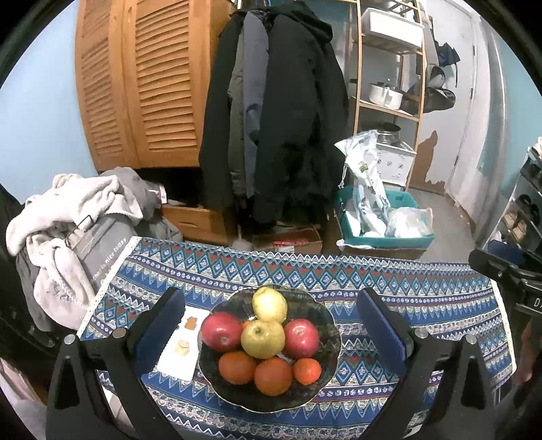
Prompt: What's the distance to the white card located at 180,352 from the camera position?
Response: 31.4cm

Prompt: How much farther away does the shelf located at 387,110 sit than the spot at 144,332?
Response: 55.1cm

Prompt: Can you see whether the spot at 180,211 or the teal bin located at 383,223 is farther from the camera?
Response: The spot at 180,211

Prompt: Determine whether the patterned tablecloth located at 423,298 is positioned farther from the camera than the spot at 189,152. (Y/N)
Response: N

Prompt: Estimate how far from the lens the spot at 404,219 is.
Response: 60.4cm

